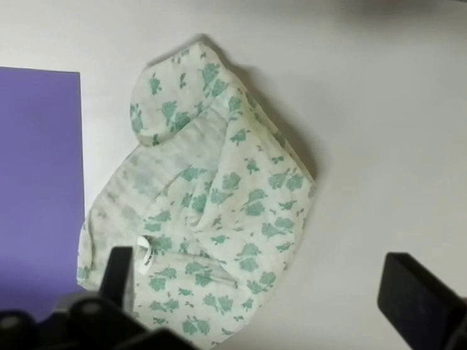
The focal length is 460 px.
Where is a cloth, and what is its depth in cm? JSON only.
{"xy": [205, 197], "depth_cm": 36.0}
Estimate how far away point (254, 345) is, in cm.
45.7
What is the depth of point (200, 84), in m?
0.34
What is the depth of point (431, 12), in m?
0.34
